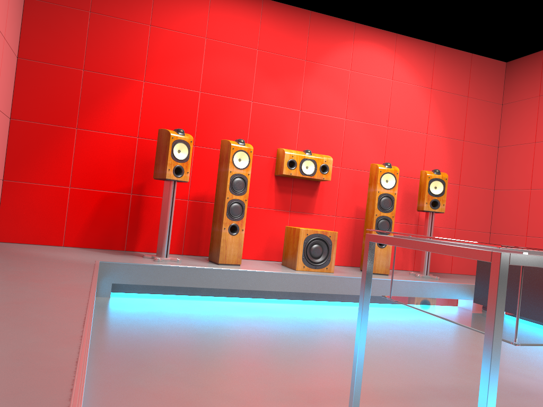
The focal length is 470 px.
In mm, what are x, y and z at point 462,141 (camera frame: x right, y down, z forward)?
(2141, -694, 5282)

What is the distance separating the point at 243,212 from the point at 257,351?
1.65m

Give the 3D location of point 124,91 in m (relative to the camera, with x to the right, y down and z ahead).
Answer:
(-1.28, -0.97, 4.09)

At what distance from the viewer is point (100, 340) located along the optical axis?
231 centimetres

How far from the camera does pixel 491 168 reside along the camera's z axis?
5.42 metres

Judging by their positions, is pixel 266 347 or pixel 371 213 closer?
pixel 266 347

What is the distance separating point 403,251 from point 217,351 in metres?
3.20

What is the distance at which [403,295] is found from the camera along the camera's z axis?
162 inches

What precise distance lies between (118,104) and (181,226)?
1200 mm

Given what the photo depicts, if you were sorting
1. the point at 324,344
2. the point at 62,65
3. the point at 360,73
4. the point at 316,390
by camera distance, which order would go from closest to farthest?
the point at 316,390 → the point at 324,344 → the point at 62,65 → the point at 360,73

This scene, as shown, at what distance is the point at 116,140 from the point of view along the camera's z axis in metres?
4.07

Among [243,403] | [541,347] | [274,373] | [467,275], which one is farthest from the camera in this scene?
[467,275]

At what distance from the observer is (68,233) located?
3.95 metres

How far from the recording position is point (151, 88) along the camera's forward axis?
416 centimetres

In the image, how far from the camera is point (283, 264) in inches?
167

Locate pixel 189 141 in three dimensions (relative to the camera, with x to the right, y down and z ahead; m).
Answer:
(-0.66, -0.49, 3.75)

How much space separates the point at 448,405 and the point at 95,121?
342 cm

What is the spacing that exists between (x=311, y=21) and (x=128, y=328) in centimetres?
345

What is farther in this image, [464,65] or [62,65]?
[464,65]

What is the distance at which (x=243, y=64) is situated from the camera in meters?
4.43

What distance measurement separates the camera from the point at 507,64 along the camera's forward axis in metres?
5.45

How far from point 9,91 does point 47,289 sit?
220cm
